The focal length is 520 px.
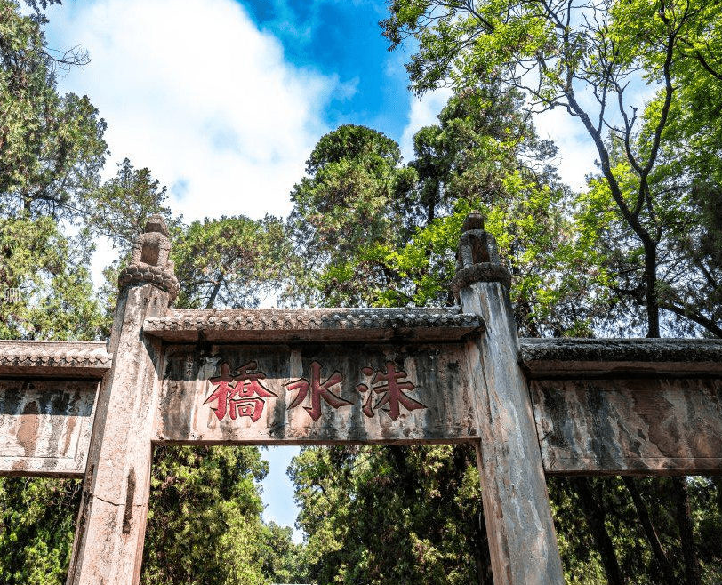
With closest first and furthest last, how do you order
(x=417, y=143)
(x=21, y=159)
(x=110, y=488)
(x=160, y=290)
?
(x=110, y=488) < (x=160, y=290) < (x=21, y=159) < (x=417, y=143)

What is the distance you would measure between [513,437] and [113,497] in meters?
2.92

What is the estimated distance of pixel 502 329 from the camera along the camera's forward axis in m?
4.26

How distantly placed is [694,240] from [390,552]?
7598 mm

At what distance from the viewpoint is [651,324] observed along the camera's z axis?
7315 mm

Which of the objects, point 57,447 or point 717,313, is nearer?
point 57,447

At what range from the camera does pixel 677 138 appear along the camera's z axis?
8.29 meters

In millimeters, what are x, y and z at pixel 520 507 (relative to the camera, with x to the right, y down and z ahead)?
(1113, 1498, 3650)

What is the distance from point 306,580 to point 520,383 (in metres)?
31.4

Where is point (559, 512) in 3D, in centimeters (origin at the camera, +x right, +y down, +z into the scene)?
(379, 420, 999)

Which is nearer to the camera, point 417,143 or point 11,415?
point 11,415

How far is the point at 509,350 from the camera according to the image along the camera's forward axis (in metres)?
4.17

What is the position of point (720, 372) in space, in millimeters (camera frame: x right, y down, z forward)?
(2915, 645, 4245)

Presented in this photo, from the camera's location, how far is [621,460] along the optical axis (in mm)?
3930

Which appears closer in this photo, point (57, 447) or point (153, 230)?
point (57, 447)

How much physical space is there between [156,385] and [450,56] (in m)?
6.24

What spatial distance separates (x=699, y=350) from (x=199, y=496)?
9228 millimetres

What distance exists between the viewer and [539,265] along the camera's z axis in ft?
36.5

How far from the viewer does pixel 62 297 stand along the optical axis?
10.5 metres

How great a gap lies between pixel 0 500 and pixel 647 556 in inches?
487

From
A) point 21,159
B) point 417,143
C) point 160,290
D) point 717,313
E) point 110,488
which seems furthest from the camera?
point 417,143

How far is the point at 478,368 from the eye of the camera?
417cm

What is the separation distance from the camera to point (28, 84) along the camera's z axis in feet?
32.5
